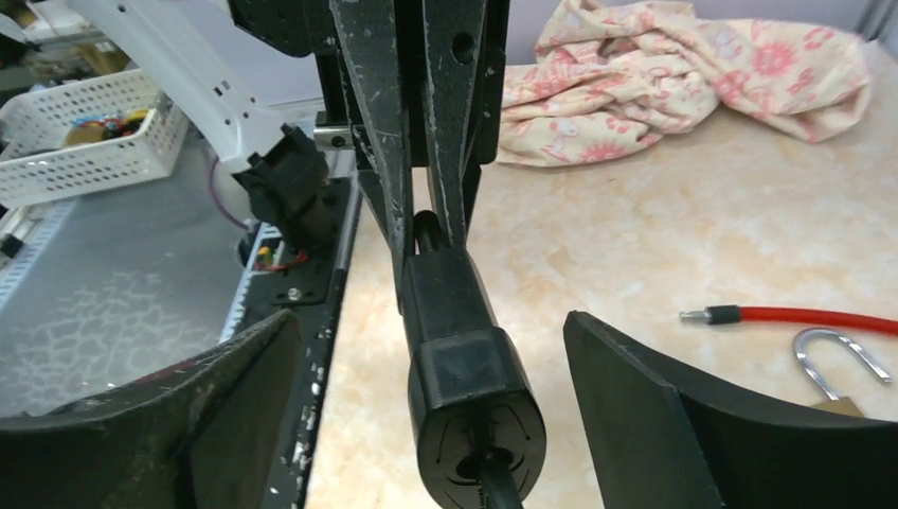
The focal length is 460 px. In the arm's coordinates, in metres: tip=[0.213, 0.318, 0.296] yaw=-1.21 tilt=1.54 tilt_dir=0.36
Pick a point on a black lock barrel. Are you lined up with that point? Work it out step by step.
Black lock barrel: at (462, 319)
Spot straight below the gripper: (437, 320)
Gap right in the image ≈ 0.012 m
Gap up in the image ≈ -0.022 m
Image right, in the arm's axes = (cos(yaw), sin(yaw)) = (cos(-1.21), sin(-1.21)) = (0.353, -0.936)
Image up, in the arm's axes = (-sin(yaw), cos(yaw)) = (0.936, 0.353)
Move = gap right × image right + gap up × image up = 0.012 × (0.353, -0.936) + (-0.022) × (0.936, 0.353) = (-0.016, -0.019) m
Target = tip + move = (0.213, 0.318) + (-0.016, -0.019) = (0.197, 0.299) m
Length of the move = √((-0.016)² + (-0.019)²) = 0.025 m
Lined up (within 0.02 m)? 0.025 ≥ 0.02, so no
